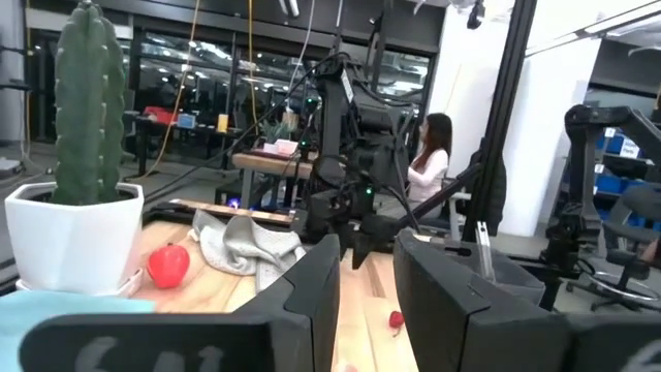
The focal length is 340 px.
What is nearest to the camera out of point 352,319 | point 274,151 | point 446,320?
point 446,320

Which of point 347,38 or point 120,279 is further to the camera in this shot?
point 347,38

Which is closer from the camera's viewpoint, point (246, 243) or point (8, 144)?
point (246, 243)

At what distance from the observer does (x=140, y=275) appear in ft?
1.592

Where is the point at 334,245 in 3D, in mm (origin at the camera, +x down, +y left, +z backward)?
(16, 0, -97)

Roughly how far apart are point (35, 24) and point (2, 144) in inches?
58.47

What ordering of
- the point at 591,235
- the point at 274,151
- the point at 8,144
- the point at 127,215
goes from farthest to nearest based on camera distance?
the point at 8,144, the point at 274,151, the point at 591,235, the point at 127,215

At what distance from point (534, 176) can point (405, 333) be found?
4489 mm

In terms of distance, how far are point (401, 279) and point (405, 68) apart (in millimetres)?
4970

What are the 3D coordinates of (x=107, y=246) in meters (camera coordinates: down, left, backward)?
(0.069, 0.274, -0.402)

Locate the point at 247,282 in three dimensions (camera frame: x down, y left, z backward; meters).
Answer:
(0.153, 0.143, -0.552)

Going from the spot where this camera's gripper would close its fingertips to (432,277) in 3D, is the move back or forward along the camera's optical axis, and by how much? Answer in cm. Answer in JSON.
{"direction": "back", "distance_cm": 3.6}

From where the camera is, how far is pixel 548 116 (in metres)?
4.137

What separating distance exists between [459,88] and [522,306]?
16.524 feet

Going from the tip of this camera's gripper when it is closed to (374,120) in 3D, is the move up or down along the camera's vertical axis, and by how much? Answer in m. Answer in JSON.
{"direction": "up", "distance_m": 0.136}

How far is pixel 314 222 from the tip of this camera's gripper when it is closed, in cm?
67.8

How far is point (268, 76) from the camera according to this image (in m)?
4.497

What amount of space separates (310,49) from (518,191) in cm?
329.2

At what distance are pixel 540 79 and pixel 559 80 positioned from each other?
8.42 inches

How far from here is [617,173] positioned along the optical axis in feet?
14.210

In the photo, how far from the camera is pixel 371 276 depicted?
2.132 ft

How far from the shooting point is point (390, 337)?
46.5 centimetres

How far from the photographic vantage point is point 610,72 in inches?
171.15

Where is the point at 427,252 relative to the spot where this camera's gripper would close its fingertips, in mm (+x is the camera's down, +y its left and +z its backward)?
(-2, -15, 20)

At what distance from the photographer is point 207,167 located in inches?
186.01

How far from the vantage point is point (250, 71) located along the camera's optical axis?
4.508m

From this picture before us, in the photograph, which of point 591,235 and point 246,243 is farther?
point 591,235
